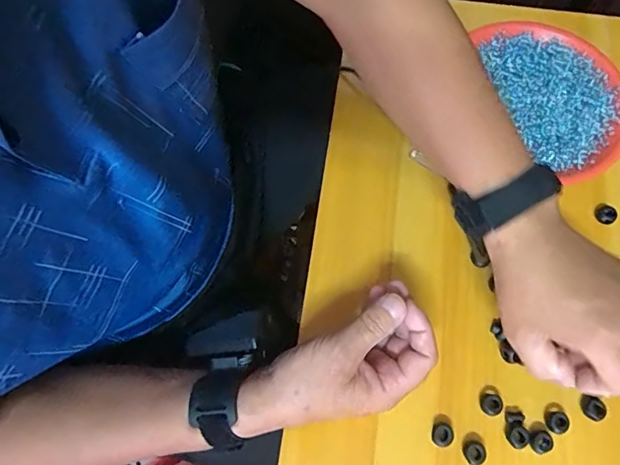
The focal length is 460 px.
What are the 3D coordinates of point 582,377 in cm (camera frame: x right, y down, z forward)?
(19.2, 10.3, 31.1)

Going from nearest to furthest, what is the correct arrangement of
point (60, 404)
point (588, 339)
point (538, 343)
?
point (588, 339) → point (538, 343) → point (60, 404)

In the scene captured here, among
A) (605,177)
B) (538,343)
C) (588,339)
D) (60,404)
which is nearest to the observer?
(588,339)

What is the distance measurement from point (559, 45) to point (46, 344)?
1.743ft

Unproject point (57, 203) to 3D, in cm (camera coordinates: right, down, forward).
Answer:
(-14.1, -1.6, 27.3)

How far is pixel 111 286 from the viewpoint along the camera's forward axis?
0.335m

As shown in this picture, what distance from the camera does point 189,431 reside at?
0.333m

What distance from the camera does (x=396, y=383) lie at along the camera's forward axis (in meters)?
0.323

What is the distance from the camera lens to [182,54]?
0.976 feet

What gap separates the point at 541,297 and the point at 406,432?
0.534 ft

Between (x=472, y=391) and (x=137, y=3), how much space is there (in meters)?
0.362

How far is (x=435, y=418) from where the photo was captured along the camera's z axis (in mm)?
373

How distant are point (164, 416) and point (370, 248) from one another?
8.48 inches

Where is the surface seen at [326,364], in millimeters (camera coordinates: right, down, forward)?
(12, 89, 314)

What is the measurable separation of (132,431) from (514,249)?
292mm

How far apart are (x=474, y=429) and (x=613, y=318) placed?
0.510 feet

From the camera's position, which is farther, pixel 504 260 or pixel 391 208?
pixel 391 208

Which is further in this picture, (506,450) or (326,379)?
(506,450)

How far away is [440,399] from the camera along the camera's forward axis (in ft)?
1.241

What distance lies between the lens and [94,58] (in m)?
0.253

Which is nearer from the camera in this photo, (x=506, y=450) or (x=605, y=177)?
(x=506, y=450)

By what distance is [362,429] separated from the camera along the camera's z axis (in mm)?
376

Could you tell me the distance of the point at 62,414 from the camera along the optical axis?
34.4cm
